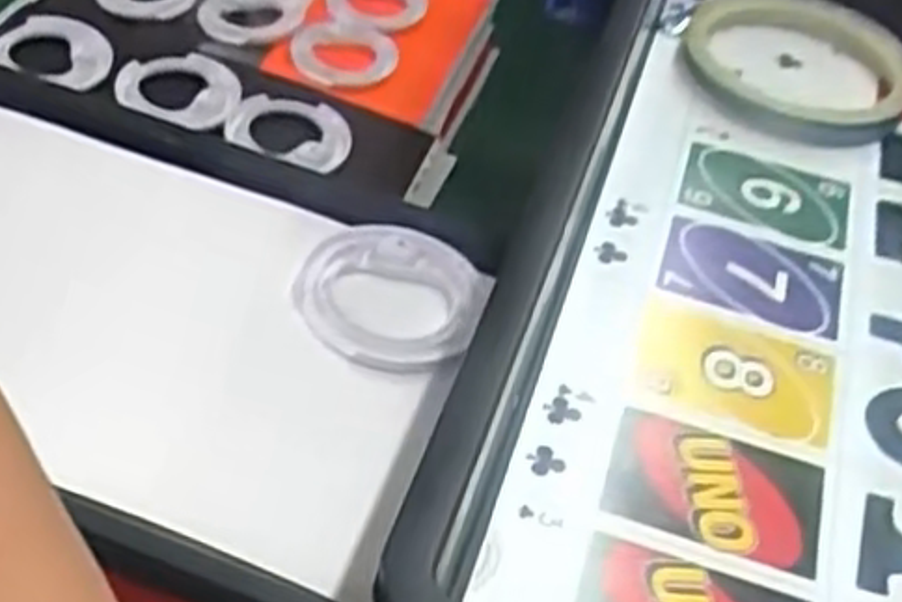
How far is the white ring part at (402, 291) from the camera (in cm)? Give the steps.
Opposite edges: (291, 298), (488, 298)
True span ≈ 14.2 cm
Span in the image = 488 - 291 = 197 px
Focal length ≈ 1150 px
Distance from the camera = focal length × true span / span in the image = 1150 × 14.2 / 197 = 82.9 cm
